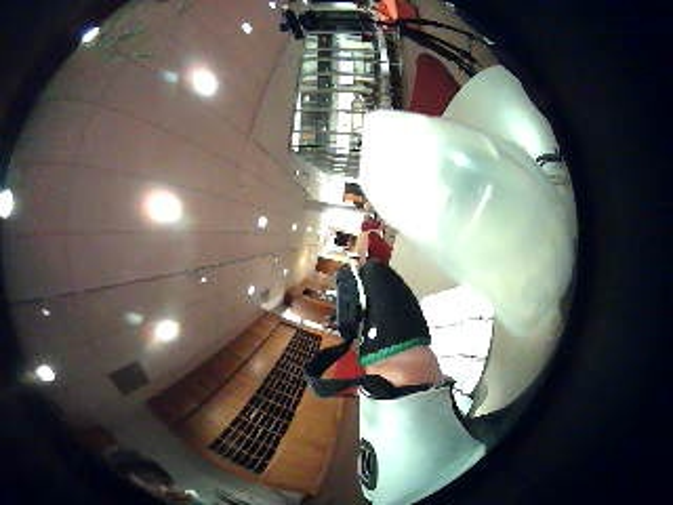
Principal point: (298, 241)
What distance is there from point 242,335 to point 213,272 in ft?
6.640

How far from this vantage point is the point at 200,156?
173.8 centimetres

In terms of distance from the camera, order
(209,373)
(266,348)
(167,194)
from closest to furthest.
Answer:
(167,194), (209,373), (266,348)

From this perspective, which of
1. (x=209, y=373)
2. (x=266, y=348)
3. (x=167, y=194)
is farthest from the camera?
(x=266, y=348)

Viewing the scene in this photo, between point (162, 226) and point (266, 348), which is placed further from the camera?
point (266, 348)

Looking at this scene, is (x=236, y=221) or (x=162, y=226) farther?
(x=236, y=221)

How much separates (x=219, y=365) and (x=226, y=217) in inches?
111.15

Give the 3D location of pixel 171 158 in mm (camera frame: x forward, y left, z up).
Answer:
(1400, 1436, 937)

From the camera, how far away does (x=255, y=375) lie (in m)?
2.494

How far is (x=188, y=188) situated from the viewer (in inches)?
67.54

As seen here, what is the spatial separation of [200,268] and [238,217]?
1037mm

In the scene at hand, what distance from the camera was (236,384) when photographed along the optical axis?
220.5 cm

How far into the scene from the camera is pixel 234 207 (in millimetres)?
2510

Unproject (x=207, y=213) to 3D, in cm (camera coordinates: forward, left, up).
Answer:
(207.5, 127.9, 39.3)

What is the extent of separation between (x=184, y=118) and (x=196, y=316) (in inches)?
110.28

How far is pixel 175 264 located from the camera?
1767 mm

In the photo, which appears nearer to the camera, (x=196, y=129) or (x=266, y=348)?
(x=196, y=129)

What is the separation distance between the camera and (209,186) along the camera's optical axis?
1.990 meters

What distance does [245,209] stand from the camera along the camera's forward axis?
273.6 cm

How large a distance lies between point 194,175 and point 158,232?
82.7 centimetres

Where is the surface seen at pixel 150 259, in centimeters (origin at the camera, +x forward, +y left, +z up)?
(144.1, 170.5, -21.3)

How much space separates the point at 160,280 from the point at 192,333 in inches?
45.23

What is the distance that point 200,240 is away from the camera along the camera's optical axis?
2076 millimetres
